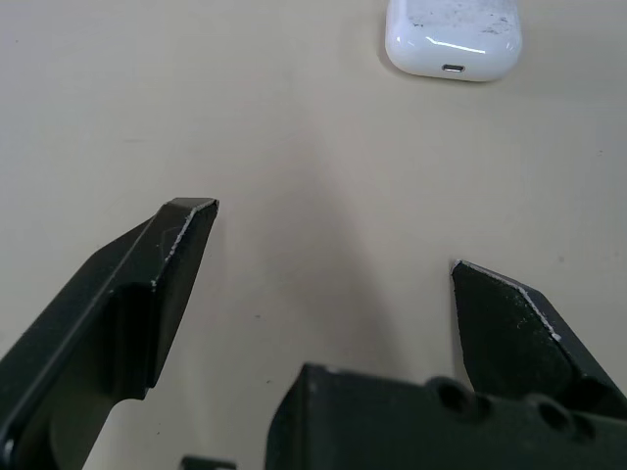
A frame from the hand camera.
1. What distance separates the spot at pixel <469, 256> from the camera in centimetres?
around 10.9 cm
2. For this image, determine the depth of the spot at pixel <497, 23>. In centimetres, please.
around 12.3 cm
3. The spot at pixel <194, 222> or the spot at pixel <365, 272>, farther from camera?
the spot at pixel <365, 272>
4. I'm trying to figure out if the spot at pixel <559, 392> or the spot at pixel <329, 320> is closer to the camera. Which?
the spot at pixel <559, 392>
